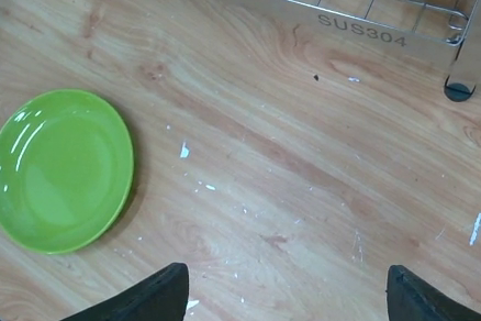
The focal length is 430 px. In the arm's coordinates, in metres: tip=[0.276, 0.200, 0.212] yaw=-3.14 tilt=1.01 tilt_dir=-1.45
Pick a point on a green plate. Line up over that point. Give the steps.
Green plate: pixel (62, 155)
Spot straight below the gripper: (340, 277)
Offset right in the image ≈ -0.258 m
Offset up in the image ≈ 0.110 m
Image right, in the arm's axes = (cos(yaw), sin(yaw)) = (cos(-3.14), sin(-3.14)) = (-1.000, -0.002)
Image up, in the arm's axes = (-sin(yaw), cos(yaw)) = (0.002, -1.000)
Move = offset right · image right + offset up · image up = -0.258 · (-1.000, -0.002) + 0.110 · (0.002, -1.000) = (0.258, -0.109) m
Target = tip + move = (0.276, 0.200) + (0.258, -0.109) = (0.534, 0.091) m
Distance to move = √(0.258² + (-0.109)²) = 0.280 m
Lined up already (within 0.02 m)? 0.280 ≥ 0.02, so no
